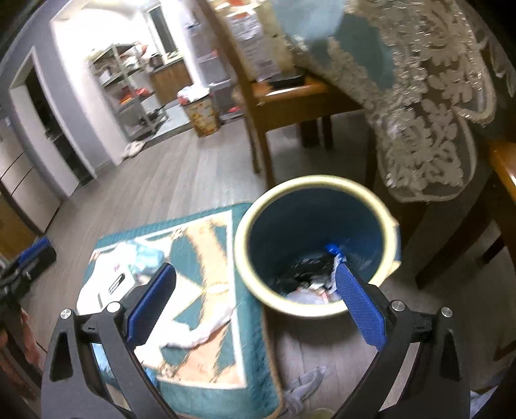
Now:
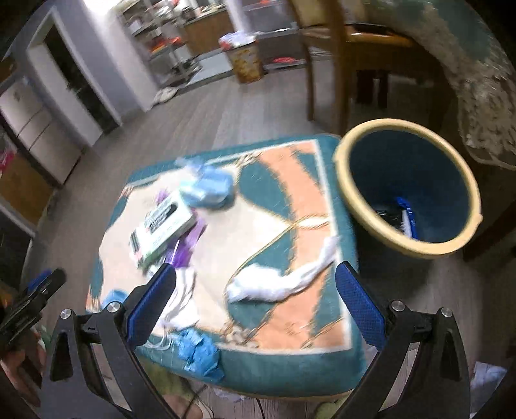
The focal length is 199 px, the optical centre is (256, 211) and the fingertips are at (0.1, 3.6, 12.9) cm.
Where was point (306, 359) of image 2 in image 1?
[213, 391]
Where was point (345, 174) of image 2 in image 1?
[241, 248]
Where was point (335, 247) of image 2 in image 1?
[231, 309]
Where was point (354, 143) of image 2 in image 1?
[258, 214]
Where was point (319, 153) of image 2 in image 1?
[229, 226]
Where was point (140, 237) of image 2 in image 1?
[103, 298]
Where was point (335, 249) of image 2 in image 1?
[231, 311]
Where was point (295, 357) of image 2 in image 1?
[205, 389]
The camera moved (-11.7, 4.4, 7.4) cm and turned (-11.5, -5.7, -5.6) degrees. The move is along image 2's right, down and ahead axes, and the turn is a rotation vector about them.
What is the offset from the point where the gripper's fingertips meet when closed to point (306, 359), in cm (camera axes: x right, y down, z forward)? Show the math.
Same point in image 1: (213, 391)
Lens distortion: too large to triangulate
Depth ≈ 16.9 cm
Right of the camera ≈ 5.5 cm
Down from the camera ≈ 16.3 cm
Offset = (right, down, depth) - fingertips = (5.5, 16.3, 16.9) - (0.1, 3.6, 12.9) = (5.4, 12.7, 4.0) cm
Between the fingers? no
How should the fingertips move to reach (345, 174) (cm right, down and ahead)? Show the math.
Same point in image 1: (241, 248)
Lens distortion: too large to triangulate
Depth ≈ 24.8 cm
Right of the camera ≈ 12.1 cm
Down from the camera ≈ -5.1 cm
Offset = (right, down, depth) - fingertips = (12.1, -5.1, 24.8) - (0.1, 3.6, 12.9) = (12.0, -8.7, 11.9) cm
Between the fingers? no
